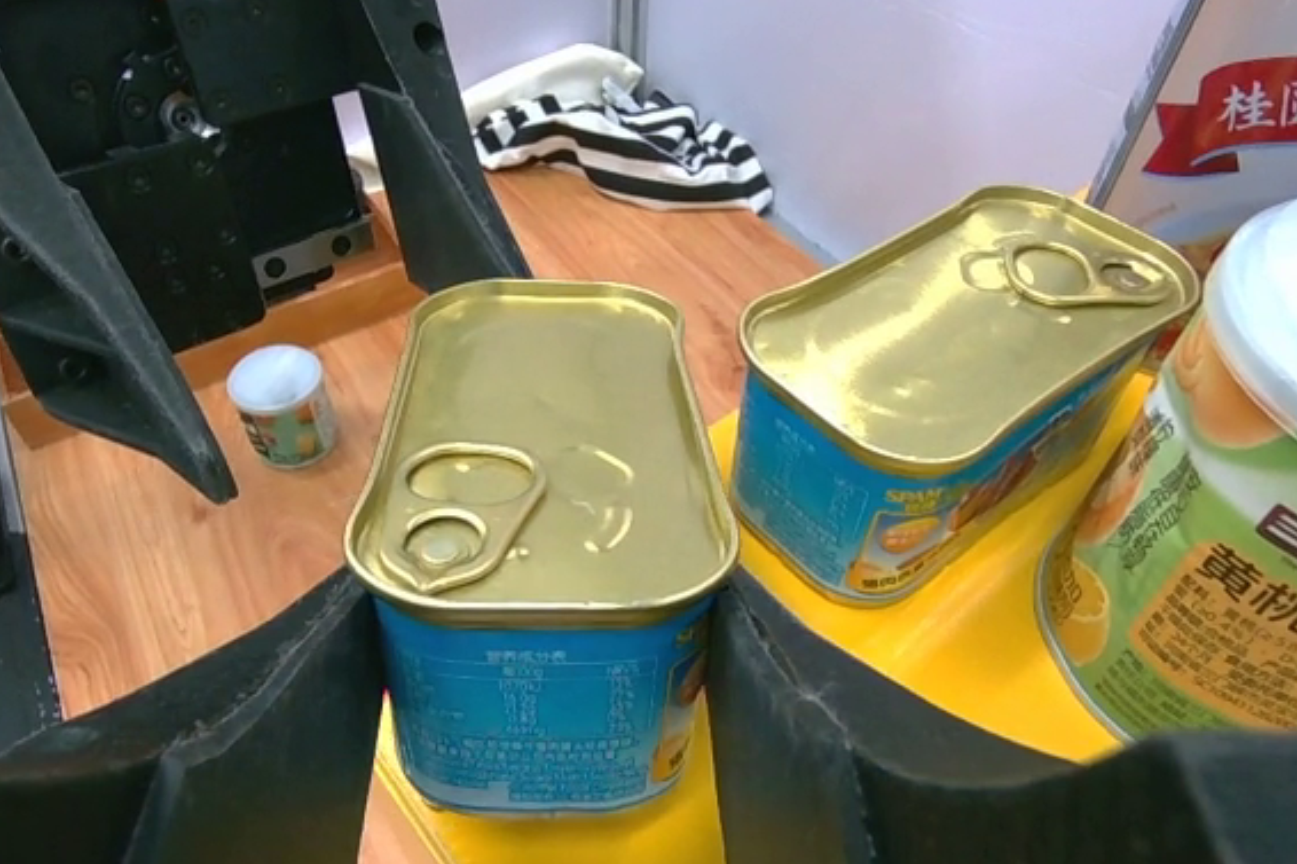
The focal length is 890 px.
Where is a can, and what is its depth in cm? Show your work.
Pixel: (276, 386)
Endpoints: (266, 346), (297, 466)
Size in the image = √((297 - 266)² + (466 - 346)²) = 124 px
Physical size ≈ 9.3 cm
Depth = focal length · physical size / size in the image = 890 · 9.3 / 124 = 66.8 cm
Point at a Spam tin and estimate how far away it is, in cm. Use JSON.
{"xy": [942, 372], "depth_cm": 17.2}
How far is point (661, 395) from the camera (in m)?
0.15
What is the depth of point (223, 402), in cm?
73.4
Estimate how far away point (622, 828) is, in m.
0.16
